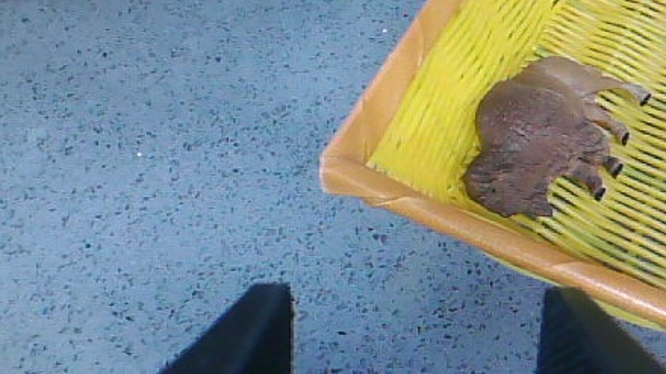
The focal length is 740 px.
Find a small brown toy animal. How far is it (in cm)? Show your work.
Location: (541, 120)
Opposite edges: (477, 113), (619, 170)
Size in the image = sqrt((619 - 477)**2 + (170 - 113)**2) = 153 px
Physical size ~ 6.0 cm
Depth = focal length * physical size / size in the image = 740 * 6.0 / 153 = 29.0 cm
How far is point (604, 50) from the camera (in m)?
0.358
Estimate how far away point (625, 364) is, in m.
0.090
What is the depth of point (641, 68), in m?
0.352
